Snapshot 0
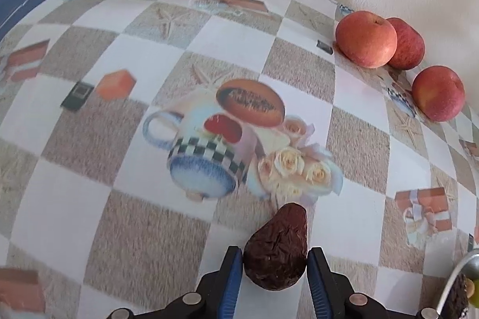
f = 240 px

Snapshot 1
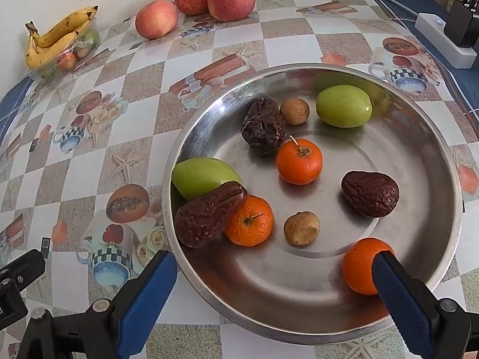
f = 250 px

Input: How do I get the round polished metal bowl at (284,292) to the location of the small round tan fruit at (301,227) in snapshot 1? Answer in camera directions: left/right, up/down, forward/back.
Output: 12 millimetres to the right, then 48 millimetres up, then 2 millimetres forward
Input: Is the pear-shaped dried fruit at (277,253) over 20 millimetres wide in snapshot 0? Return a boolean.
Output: true
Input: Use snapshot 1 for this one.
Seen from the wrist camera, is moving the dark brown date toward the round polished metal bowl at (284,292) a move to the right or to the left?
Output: left
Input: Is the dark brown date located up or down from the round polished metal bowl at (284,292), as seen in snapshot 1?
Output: up
